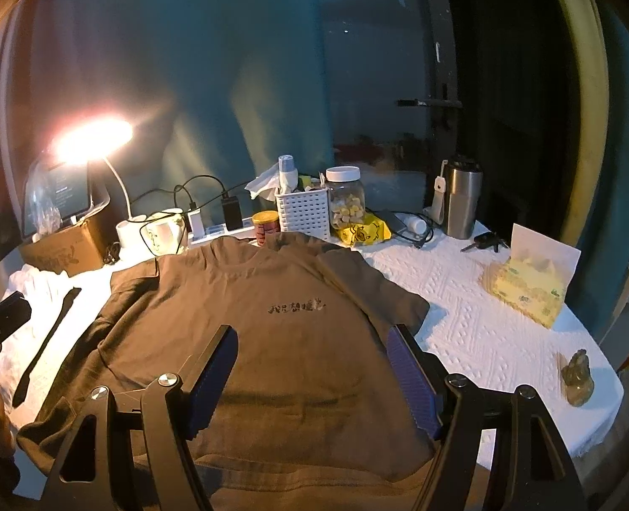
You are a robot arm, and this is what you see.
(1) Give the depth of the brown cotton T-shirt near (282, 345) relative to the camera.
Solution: 30.3 centimeters
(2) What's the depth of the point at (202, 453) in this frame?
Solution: 18.0 centimeters
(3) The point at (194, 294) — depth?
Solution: 39.9 centimeters
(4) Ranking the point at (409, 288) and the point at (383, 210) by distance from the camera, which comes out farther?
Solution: the point at (383, 210)
